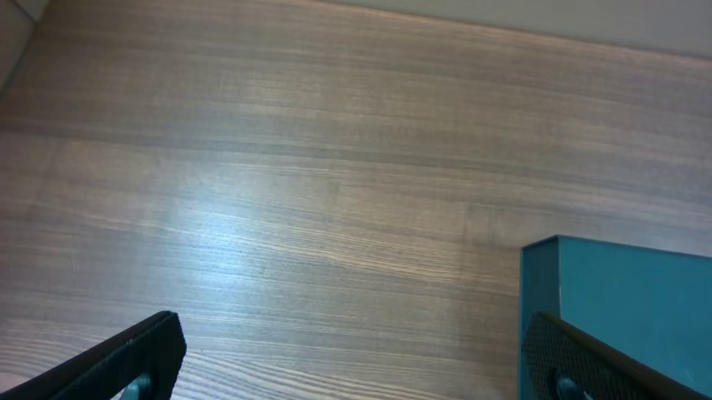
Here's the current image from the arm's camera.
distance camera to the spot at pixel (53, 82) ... 488 mm.
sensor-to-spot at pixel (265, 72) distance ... 500 mm.
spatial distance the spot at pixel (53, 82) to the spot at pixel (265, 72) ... 287 mm.
